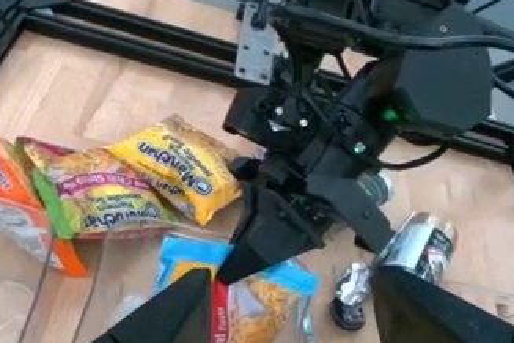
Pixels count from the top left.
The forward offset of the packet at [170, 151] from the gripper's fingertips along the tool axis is 40.4 cm.
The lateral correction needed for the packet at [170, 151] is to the left.
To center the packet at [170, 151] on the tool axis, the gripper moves 8.5 cm to the left and 8.1 cm down.
